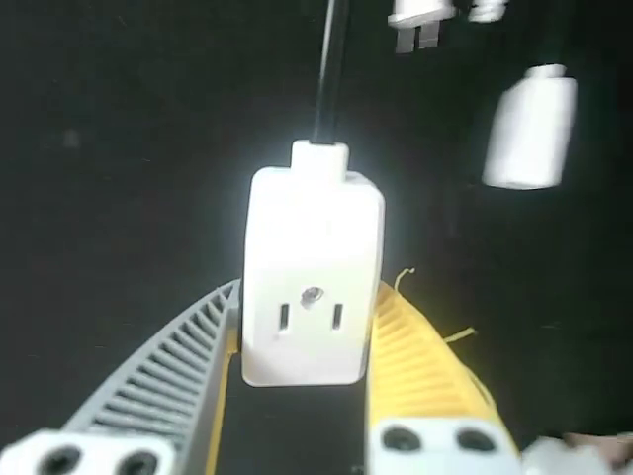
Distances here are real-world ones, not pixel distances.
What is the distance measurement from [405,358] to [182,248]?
0.22 m

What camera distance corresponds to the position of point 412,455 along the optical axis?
7.2 centimetres

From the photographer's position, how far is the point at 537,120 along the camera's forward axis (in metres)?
0.23

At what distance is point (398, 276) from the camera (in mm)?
265

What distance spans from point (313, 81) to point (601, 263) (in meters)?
0.18

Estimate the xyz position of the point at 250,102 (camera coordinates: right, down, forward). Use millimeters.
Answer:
(-33, -77, 267)

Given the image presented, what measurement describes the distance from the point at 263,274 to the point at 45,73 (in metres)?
0.27

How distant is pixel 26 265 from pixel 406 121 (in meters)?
0.28

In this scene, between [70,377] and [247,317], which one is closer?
[247,317]

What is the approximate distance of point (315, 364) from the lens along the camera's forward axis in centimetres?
11.8

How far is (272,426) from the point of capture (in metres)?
0.30

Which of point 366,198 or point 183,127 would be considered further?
point 183,127

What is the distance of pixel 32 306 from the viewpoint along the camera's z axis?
332mm

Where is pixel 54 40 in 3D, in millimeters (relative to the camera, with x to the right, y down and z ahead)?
(-158, -121, 285)

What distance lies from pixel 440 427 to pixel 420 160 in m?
0.19

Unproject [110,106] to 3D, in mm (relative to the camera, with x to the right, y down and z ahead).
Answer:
(-123, -79, 285)

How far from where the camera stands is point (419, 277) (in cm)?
26.3

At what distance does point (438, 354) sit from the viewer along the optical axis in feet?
0.33

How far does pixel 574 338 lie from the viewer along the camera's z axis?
24.8cm

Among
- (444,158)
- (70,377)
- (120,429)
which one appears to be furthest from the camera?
(70,377)

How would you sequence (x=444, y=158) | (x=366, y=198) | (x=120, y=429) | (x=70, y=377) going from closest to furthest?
(x=120, y=429)
(x=366, y=198)
(x=444, y=158)
(x=70, y=377)
